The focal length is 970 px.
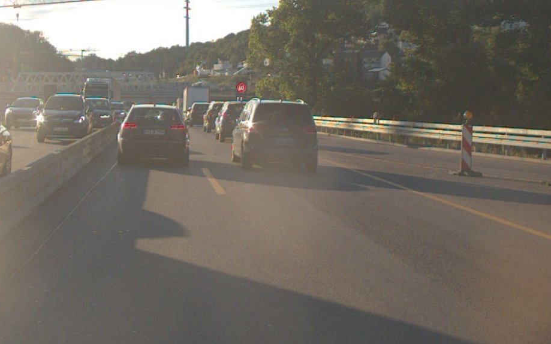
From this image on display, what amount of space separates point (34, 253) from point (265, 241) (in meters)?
2.61

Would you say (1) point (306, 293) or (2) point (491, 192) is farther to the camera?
(2) point (491, 192)

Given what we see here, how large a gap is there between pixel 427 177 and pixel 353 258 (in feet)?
38.6

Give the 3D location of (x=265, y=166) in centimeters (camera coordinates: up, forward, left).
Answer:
(13, 2361, 25)

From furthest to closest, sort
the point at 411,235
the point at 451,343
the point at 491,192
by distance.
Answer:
the point at 491,192 > the point at 411,235 > the point at 451,343

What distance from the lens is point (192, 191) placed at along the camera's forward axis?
16.5 m

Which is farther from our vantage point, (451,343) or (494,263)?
(494,263)

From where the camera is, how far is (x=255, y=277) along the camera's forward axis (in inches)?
338

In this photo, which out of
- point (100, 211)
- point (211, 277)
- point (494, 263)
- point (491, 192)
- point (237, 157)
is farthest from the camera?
point (237, 157)

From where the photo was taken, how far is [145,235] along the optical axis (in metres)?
11.0

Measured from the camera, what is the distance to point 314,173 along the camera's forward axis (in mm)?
21468

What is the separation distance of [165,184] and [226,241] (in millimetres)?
7506

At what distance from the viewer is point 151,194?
15748mm

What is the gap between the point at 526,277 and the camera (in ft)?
29.6

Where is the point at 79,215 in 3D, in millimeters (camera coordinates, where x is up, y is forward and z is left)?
(-564, 12952, 2639)

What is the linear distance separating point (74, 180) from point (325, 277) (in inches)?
407

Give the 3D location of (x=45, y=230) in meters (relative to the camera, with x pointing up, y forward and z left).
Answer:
(-0.67, 11.31, 2.72)

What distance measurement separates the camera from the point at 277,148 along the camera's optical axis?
22.0 m

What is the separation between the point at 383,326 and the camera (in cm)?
681

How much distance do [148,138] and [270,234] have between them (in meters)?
10.9

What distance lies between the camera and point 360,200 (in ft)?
51.5

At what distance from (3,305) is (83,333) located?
3.59ft

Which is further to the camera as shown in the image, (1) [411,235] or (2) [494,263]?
(1) [411,235]
